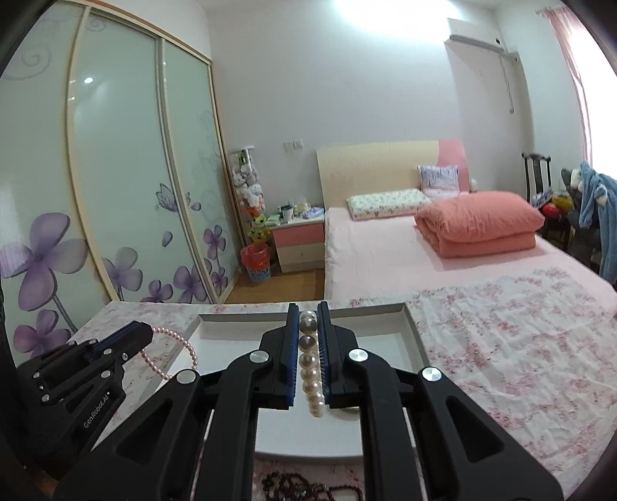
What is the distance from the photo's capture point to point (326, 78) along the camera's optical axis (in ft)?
5.855

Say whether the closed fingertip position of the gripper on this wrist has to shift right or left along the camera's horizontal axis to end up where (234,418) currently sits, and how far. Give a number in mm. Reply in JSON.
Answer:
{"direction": "left", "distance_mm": 21}

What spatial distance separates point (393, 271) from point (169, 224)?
1.326 m

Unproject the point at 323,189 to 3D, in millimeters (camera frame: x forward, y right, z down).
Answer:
(2107, 138, -550)

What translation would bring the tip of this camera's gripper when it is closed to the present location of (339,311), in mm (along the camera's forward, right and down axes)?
(195, 42, 49)

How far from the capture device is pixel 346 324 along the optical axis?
321mm

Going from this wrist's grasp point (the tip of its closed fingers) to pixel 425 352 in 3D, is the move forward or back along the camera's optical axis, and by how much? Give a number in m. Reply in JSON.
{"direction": "forward", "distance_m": 0.088}

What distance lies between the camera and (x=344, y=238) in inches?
58.67

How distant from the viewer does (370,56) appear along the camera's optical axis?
64.62 inches

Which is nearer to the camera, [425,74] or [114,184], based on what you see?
[114,184]

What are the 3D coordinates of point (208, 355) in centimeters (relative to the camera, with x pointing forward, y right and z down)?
(30.7, -14.9, 15.7)

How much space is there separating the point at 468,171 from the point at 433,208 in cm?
135.6

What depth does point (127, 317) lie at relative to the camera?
42.8cm

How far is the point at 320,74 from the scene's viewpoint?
1771 mm

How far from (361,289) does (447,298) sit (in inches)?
24.90

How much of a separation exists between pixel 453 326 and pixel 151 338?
35.7 centimetres

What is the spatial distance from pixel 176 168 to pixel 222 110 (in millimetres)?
1029

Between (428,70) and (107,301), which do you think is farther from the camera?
(428,70)

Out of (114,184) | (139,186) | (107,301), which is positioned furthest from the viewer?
(139,186)

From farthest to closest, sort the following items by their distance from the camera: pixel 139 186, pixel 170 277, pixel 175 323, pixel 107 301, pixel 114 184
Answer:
pixel 170 277
pixel 139 186
pixel 114 184
pixel 107 301
pixel 175 323

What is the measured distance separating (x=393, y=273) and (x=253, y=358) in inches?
40.96

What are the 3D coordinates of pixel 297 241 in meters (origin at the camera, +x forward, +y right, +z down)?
(2.021, -0.093, -0.074)

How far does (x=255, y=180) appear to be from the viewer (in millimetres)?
2038

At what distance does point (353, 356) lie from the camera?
0.248 ft

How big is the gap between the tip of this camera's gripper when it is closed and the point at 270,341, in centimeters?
4.3

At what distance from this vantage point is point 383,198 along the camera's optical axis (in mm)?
1849

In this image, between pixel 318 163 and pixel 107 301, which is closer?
pixel 107 301
